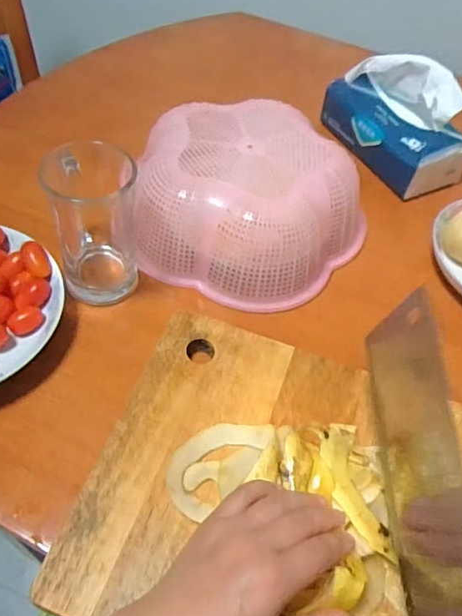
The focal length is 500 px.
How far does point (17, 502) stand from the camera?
35.2 centimetres

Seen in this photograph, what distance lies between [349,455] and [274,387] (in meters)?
0.079

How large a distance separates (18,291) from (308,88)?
0.505 meters

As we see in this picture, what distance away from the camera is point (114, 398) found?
421 millimetres

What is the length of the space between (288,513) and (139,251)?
0.952 ft

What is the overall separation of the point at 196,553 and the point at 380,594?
0.133 m

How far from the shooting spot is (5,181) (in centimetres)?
53.8

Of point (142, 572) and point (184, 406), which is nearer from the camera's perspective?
point (142, 572)

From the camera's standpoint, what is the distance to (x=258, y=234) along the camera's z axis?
45.1 cm

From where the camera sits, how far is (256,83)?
2.408 ft

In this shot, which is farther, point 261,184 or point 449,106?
point 449,106

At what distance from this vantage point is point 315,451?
366 mm

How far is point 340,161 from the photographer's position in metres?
0.502

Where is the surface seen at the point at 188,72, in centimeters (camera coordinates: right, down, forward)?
(-6.7, -34.8, 75.3)

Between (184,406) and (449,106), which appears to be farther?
(449,106)

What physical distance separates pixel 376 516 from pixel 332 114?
19.70 inches

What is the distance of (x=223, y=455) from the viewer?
375 millimetres

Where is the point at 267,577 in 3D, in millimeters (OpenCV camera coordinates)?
(19, 146, 267)

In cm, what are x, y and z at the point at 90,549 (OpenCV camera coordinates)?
(-9.5, 16.2, 32.4)

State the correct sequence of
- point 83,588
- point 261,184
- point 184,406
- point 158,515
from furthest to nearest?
point 261,184
point 184,406
point 158,515
point 83,588

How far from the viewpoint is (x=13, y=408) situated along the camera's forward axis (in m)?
0.398

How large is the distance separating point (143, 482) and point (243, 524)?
3.84 inches

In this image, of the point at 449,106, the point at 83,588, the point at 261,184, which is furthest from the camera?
the point at 449,106
